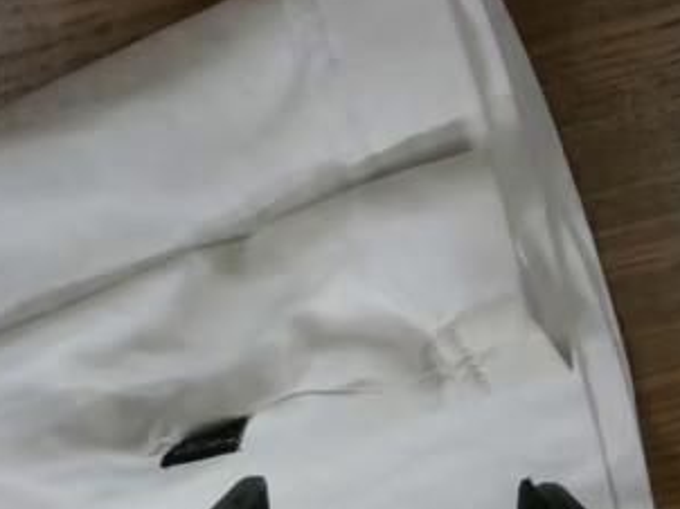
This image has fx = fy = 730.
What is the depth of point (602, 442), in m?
0.187
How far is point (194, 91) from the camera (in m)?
0.131
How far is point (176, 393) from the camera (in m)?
0.164
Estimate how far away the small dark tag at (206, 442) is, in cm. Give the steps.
True size ≈ 2.0 cm
Endpoints: (165, 454), (243, 432)
Size in pixels = √((243 − 165)² + (454 − 432)²) = 81 px
Depth = focal length × true size / size in pixels = 730 × 2.0 / 81 = 18.0 cm
